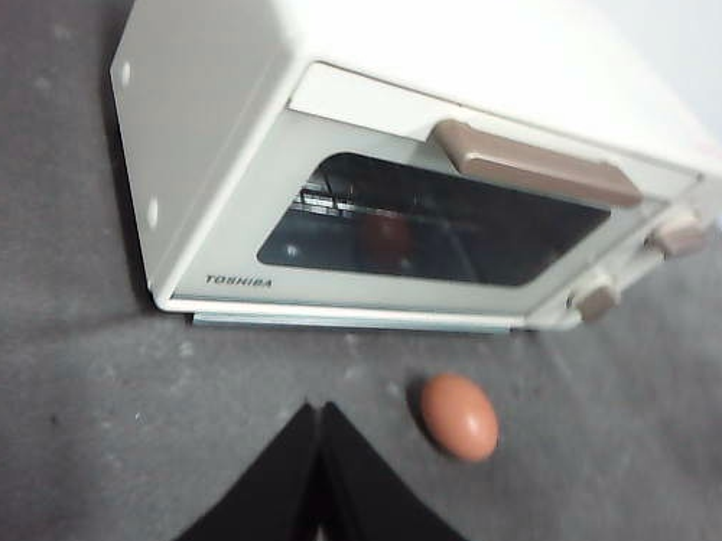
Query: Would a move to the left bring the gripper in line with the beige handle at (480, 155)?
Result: No.
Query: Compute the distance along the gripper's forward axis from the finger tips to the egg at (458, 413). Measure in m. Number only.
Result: 0.254
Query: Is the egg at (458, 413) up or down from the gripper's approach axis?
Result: down
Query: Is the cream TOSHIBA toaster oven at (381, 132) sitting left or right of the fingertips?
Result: right
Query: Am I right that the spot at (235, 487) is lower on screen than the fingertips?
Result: Yes.
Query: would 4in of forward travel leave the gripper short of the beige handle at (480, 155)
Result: Yes.
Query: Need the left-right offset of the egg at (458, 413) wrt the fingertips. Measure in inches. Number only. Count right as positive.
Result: 3.4
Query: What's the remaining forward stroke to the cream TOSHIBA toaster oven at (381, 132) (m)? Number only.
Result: 0.190
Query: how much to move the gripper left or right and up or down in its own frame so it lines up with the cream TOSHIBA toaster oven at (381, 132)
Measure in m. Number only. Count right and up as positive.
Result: (0.027, 0.024)
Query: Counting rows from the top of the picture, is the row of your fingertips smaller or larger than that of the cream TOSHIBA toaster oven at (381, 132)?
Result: Larger.
